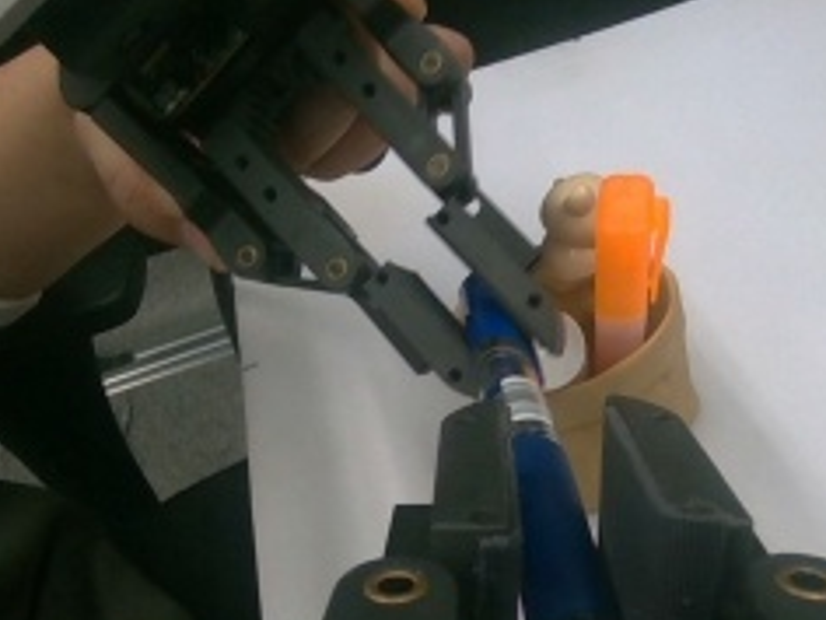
The way the orange marker seen at 631,271 must go, vertically in the frame, to land at the tan holder cup seen at 642,369 is down.
The direction the tan holder cup seen at 642,369 must move sideways to be horizontally centred in the image is left.
